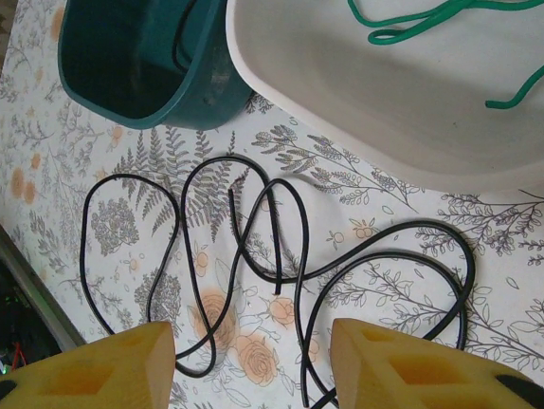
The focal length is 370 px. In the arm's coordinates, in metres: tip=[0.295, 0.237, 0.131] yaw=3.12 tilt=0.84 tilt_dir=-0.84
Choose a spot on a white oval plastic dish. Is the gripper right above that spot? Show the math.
White oval plastic dish: at (402, 104)
Going straight down, the gripper lands at: (390, 291)
Gap right in the picture ≈ 0.013 m
Gap up in the picture ≈ 0.093 m
Picture right, in the arm's axes = (cos(yaw), sin(yaw)) = (cos(3.12), sin(3.12)) = (-1.000, 0.022)
Picture up, in the arm's axes = (-sin(yaw), cos(yaw)) = (-0.022, -1.000)
Move = gap right × picture right + gap up × picture up = 0.013 × (-1.000, 0.022) + 0.093 × (-0.022, -1.000) = (-0.015, -0.093) m
New position = tip + move = (0.295, 0.237) + (-0.015, -0.093) = (0.280, 0.144) m
Length of the move = √((-0.015)² + (-0.093)²) = 0.094 m
Lined up (within 0.02 m)? 0.094 ≥ 0.02, so no
